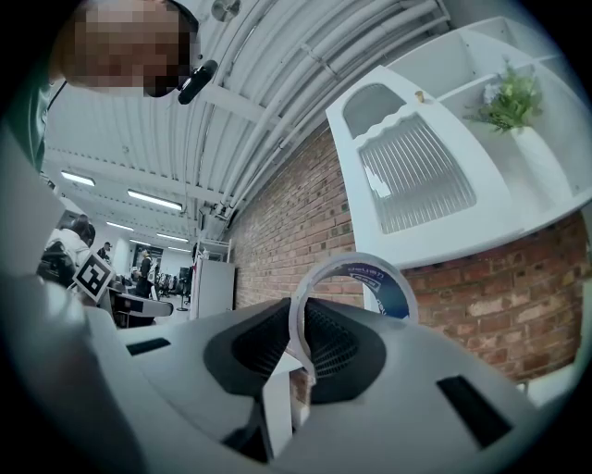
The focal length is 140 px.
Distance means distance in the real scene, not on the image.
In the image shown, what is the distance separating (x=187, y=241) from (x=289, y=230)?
17.433ft

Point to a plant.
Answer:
[507, 97]

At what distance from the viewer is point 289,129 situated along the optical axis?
3.920 feet

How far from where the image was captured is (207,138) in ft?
4.94

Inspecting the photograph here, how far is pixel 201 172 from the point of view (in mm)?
2096

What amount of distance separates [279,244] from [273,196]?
0.65m

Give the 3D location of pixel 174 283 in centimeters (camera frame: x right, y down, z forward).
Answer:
(-483.2, 198.3, 417.6)

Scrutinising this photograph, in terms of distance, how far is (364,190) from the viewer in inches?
11.81

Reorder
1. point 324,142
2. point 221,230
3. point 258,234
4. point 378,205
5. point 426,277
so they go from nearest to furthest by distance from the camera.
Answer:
point 378,205, point 426,277, point 324,142, point 258,234, point 221,230

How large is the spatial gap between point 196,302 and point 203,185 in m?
2.17

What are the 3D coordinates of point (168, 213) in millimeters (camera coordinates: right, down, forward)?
(-3851, -566, 3232)

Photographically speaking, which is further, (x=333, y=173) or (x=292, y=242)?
(x=292, y=242)

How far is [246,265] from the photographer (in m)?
1.85

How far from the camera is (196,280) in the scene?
169.8cm

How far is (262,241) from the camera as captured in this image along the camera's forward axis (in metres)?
1.56

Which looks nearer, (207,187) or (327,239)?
(327,239)

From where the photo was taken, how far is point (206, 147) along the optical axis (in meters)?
1.64

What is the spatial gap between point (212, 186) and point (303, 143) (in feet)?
7.17
